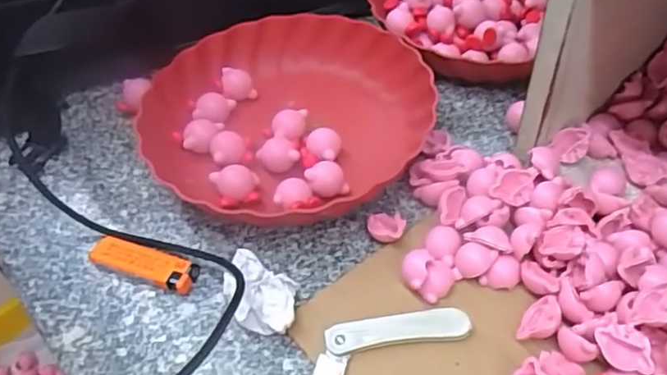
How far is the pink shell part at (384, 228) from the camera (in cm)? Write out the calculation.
Endpoints: (366, 226), (406, 226)
True size ≈ 3.1 cm
Apparent size = 406 - 366 = 40 px
Focal length ≈ 580 px
Distance from the camera = focal length · true size / apparent size = 580 · 3.1 / 40 = 45.0 cm
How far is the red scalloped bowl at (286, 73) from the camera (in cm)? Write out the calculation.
Endpoints: (136, 119), (436, 119)
True size ≈ 27.0 cm
Apparent size = 436 - 136 = 300 px
Distance from the camera = focal length · true size / apparent size = 580 · 27.0 / 300 = 52.2 cm
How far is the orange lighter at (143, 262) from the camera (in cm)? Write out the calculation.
Endpoints: (93, 245), (195, 280)
True size ≈ 8.1 cm
Apparent size = √((195 - 93)² + (280 - 245)²) = 108 px
Distance from the camera = focal length · true size / apparent size = 580 · 8.1 / 108 = 43.5 cm
